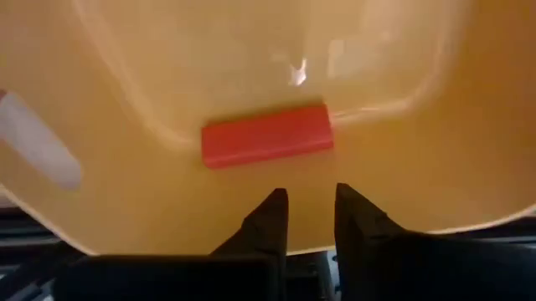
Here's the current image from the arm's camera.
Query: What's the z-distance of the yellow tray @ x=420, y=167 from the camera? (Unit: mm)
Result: About 148 mm
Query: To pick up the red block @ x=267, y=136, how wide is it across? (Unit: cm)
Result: About 2.9 cm
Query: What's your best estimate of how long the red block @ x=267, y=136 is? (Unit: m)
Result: About 0.076 m
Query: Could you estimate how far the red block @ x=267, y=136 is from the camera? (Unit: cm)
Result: About 15.7 cm
